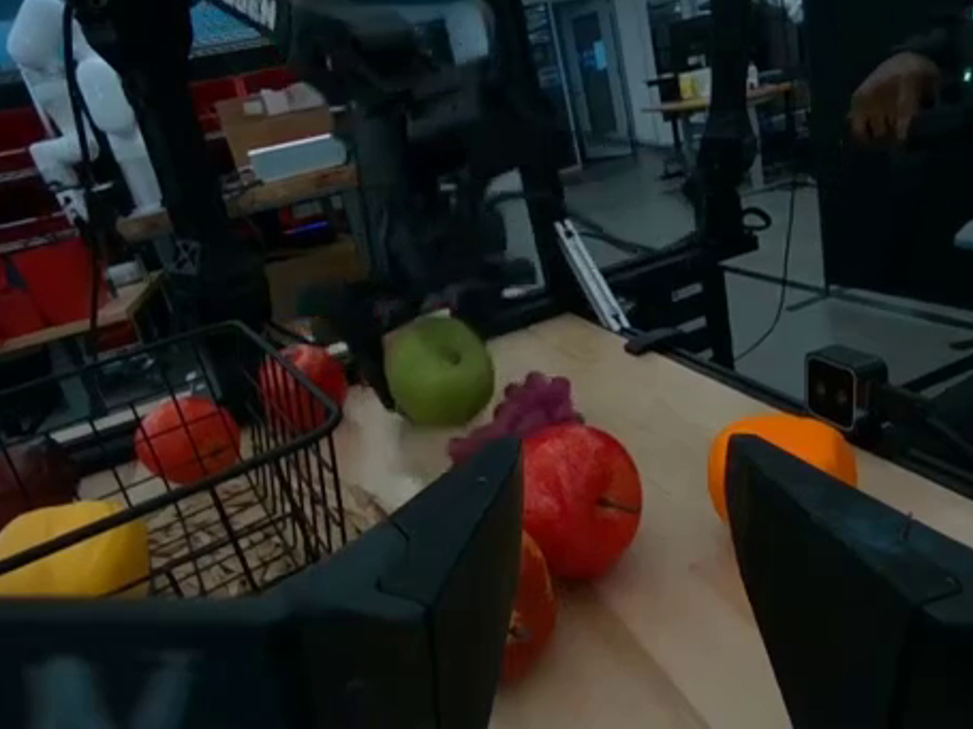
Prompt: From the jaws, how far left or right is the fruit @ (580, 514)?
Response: left: 0.3 inches

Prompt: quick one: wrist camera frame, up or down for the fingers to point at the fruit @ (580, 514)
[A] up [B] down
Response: [B] down

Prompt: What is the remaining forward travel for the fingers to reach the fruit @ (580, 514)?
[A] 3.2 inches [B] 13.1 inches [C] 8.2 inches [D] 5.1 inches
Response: [C] 8.2 inches

